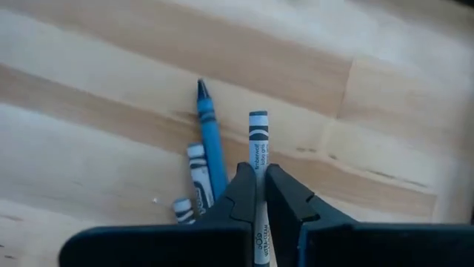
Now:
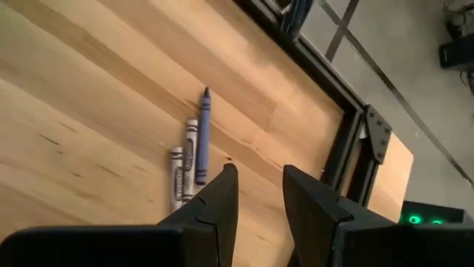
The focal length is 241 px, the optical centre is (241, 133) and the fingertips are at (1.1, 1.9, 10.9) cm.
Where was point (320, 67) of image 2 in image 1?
out of view
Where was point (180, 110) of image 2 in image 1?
[171, 133]
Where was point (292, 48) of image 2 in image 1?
out of view
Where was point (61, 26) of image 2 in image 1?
out of view
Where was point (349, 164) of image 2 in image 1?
out of view
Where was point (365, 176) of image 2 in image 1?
out of view
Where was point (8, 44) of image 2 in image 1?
out of view
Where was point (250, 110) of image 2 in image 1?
[301, 91]
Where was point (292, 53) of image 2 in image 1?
out of view
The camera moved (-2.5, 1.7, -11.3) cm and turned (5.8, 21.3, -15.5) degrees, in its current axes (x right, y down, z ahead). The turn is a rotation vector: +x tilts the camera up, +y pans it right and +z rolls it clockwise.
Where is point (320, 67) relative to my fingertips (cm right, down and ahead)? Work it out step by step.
Same point in image 1: out of view, so can't triangulate
Depth: about 28.9 cm
Right of the camera = (x - centre x) * depth / focal length = (320 - 241) * 28.9 / 241 = 9.5 cm
Down from the camera = (y - centre y) * depth / focal length = (67 - 133) * 28.9 / 241 = -7.9 cm
From the fingertips = (right, down, depth) - fingertips = (9.5, -7.9, 28.9) - (1.1, 1.9, 10.9) = (8.4, -9.8, 18.0) cm
Between the fingers? no
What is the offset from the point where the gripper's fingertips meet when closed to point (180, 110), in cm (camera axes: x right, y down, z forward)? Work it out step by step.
Same point in image 1: (171, 133)
Lens distortion: small
Without the rotation = (171, 133) rotated by (-5.8, -21.3, 15.5) degrees = (57, 123)
Parallax in x = 57 - 180 = -123 px
Pixels from centre = 57 - 241 = -184 px
Depth = (focal length * move right - pixels from centre * move ahead) / parallax = (241 * (-2.5) - (-184) * (-11.3)) / (-123) = (-602.5 - 2079.2) / (-123) = -2681.7 / (-123) = 21.8 cm
Right of the camera = (x - centre x) * depth / focal length = (180 - 241) * 21.8 / 241 = -5.5 cm
Down from the camera = (y - centre y) * depth / focal length = (110 - 133) * 21.8 / 241 = -2.1 cm
From the fingertips = (right, down, depth) - fingertips = (-5.5, -2.1, 21.8) - (1.1, 1.9, 10.9) = (-6.6, -4.0, 10.9) cm
Between the fingers? no
